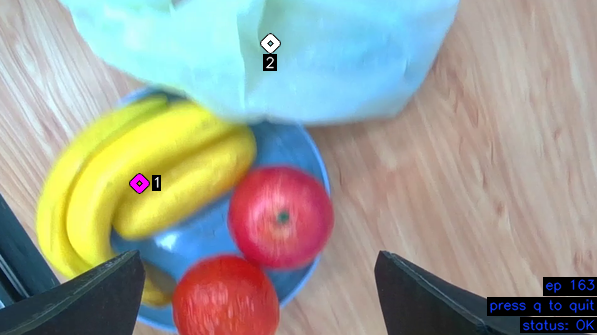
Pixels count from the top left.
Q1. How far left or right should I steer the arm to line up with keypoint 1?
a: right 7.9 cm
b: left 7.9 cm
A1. b

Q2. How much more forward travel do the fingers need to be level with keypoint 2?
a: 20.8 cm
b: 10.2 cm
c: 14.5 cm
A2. c

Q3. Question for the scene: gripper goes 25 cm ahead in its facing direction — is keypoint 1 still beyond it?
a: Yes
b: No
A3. b

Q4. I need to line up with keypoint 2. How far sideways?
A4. right 0.6 cm

